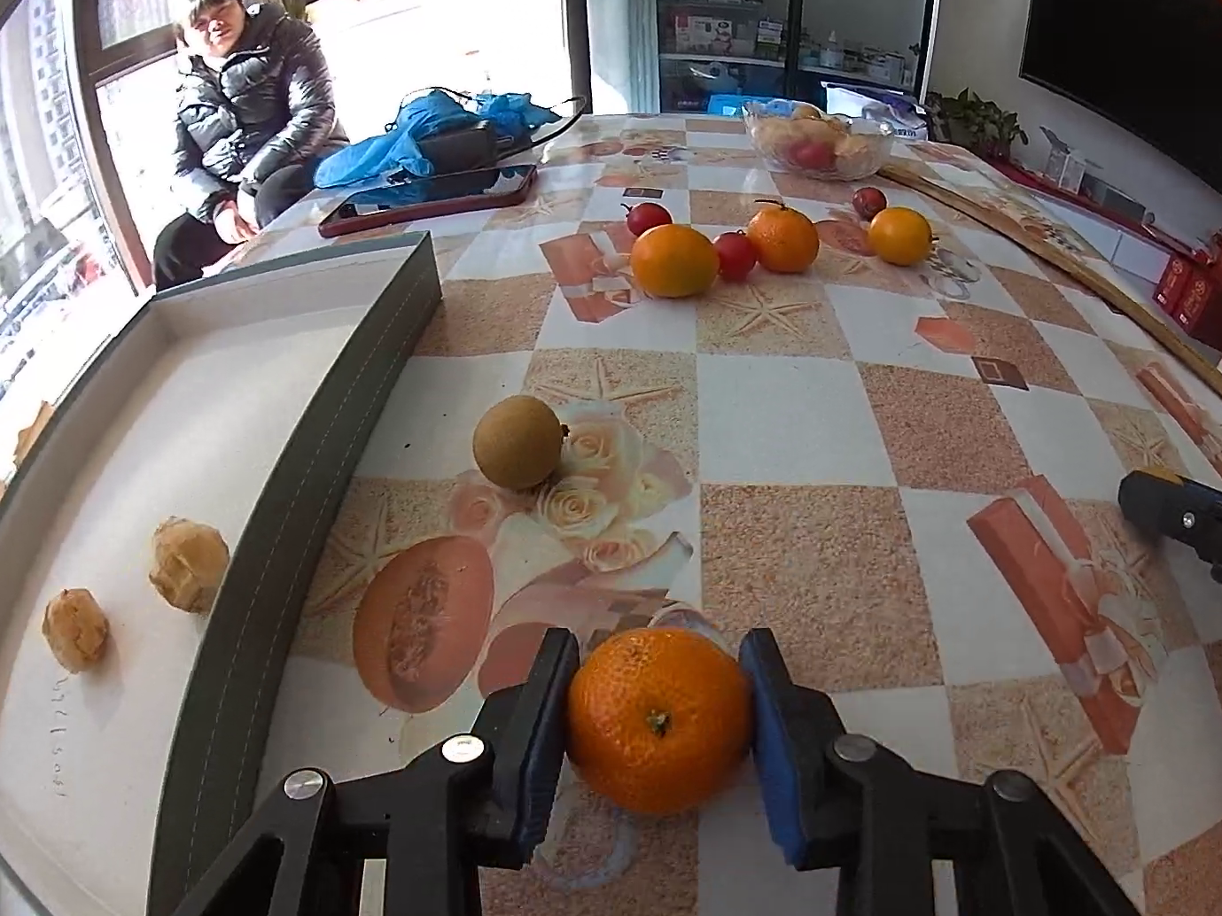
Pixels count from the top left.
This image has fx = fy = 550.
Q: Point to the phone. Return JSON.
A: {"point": [427, 203]}
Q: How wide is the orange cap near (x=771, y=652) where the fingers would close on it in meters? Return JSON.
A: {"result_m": null}
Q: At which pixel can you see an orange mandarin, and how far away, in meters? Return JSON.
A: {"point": [659, 721], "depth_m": 0.088}
